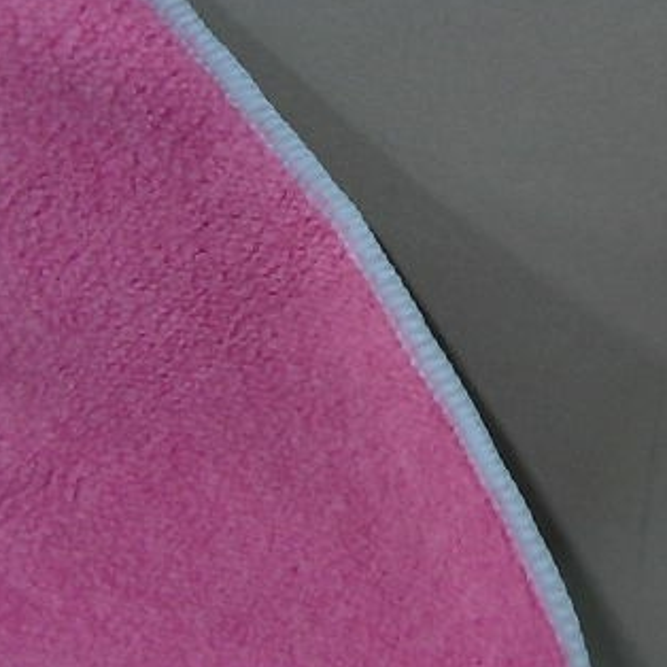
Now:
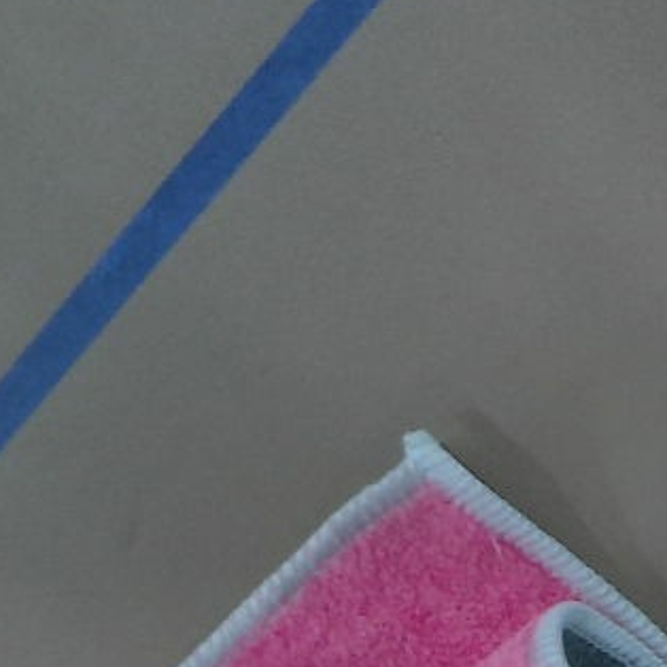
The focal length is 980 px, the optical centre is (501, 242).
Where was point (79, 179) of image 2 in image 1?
out of view
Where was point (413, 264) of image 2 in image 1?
out of view
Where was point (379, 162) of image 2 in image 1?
out of view
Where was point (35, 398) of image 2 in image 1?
out of view
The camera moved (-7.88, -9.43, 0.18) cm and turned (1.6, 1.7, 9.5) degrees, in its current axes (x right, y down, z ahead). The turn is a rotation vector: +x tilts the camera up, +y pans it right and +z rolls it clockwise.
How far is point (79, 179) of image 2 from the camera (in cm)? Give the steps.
Match in image 1: out of view, so can't triangulate
Depth by eye ≈ 20.6 cm
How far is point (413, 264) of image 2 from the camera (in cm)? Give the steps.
Match in image 1: out of view, so can't triangulate
Depth by eye ≈ 20.0 cm
